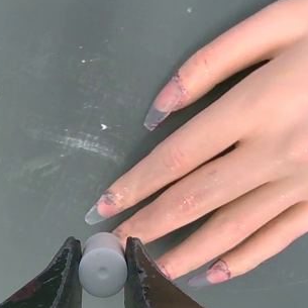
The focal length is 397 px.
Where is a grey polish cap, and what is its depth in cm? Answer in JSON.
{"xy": [102, 266], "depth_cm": 11.8}
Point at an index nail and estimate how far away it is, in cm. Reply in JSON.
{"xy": [163, 107], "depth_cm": 17.3}
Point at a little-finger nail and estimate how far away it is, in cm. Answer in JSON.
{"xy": [212, 272], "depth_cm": 17.6}
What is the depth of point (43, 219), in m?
0.201
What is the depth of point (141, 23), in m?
0.177
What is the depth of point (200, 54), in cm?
16.3
